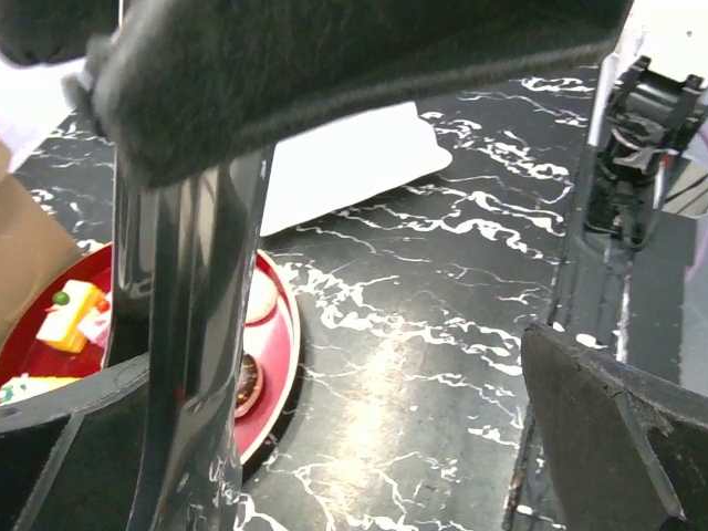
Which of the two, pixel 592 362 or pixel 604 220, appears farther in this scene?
pixel 604 220

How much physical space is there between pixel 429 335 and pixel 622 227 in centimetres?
24.3

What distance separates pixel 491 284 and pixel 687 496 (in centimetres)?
43.6

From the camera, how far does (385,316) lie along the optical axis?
0.487 metres

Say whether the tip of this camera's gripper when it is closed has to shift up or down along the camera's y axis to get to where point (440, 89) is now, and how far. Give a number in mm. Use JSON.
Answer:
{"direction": "up", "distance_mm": 44}

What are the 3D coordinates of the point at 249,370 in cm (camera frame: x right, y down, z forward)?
(-9.5, 9.6, 44.2)

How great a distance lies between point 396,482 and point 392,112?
44.4cm

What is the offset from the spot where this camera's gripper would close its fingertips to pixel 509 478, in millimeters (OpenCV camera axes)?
(124, 161, 244)

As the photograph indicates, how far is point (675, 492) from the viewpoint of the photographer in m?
0.068

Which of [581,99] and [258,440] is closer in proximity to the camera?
[258,440]

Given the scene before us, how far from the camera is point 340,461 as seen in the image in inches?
16.48

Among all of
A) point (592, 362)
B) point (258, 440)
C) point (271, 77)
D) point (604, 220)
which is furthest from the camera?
point (604, 220)

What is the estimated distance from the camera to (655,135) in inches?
17.48

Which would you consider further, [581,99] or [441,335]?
[581,99]

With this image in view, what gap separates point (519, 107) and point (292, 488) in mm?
527

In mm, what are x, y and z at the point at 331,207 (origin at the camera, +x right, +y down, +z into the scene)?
(-25, -66, 551)

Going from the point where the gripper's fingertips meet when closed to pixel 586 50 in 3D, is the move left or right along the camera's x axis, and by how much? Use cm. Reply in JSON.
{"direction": "right", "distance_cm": 3.0}

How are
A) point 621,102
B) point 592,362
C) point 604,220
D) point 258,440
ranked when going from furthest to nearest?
point 604,220 → point 621,102 → point 258,440 → point 592,362

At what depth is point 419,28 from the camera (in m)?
0.061

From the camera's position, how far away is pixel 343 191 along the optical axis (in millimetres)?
566

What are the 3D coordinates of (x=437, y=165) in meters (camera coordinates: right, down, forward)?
(0.100, -0.118, 0.563)

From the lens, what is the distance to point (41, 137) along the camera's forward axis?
69.5 cm

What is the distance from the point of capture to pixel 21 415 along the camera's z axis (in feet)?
0.252

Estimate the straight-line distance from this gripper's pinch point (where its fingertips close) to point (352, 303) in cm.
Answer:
35.0

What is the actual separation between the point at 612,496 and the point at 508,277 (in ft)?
1.380

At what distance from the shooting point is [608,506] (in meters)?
0.088

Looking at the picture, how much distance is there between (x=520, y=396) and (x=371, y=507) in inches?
6.44
